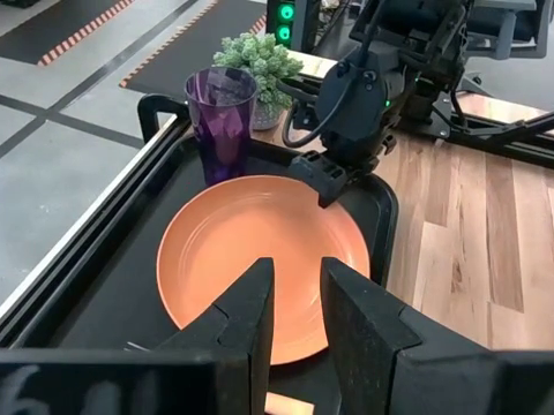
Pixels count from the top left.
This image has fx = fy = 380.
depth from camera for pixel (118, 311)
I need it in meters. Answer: ~0.43 meters.
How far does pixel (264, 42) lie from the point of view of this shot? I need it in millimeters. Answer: ~580 millimeters.
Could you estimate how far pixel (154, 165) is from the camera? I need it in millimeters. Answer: ~567 millimeters.
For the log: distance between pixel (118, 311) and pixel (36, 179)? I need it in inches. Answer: ~60 inches.
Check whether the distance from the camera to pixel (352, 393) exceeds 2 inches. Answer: Yes.
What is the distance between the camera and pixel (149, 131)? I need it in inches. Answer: ~27 inches.
